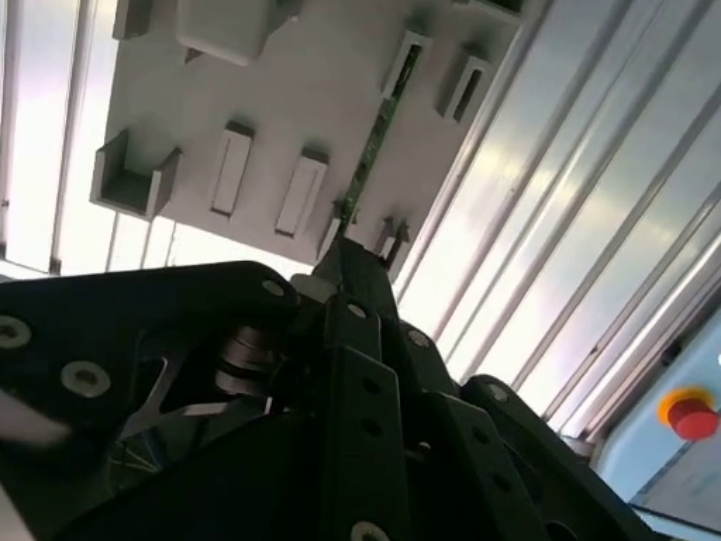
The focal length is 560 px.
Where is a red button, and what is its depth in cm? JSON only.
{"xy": [692, 419], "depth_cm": 37.9}
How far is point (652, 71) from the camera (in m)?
0.314
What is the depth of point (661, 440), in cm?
41.3
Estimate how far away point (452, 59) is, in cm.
30.9
